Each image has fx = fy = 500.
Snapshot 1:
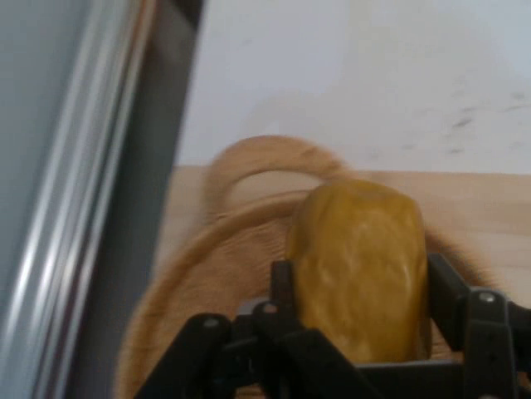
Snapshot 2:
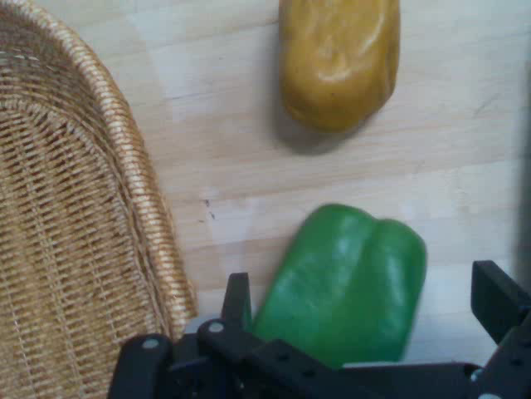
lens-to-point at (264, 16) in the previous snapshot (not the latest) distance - 0.467 m
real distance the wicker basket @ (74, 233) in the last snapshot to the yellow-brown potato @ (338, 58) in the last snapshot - 0.182 m
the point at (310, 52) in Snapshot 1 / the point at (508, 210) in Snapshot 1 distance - 0.211 m
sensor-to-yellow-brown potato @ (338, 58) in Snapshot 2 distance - 0.225 m
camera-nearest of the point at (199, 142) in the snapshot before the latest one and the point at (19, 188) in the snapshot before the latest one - the point at (19, 188) in the snapshot before the latest one
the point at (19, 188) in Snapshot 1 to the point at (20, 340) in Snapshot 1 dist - 0.107 m
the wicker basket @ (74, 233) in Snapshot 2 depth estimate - 0.297 m
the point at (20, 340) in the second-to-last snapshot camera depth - 0.333 m
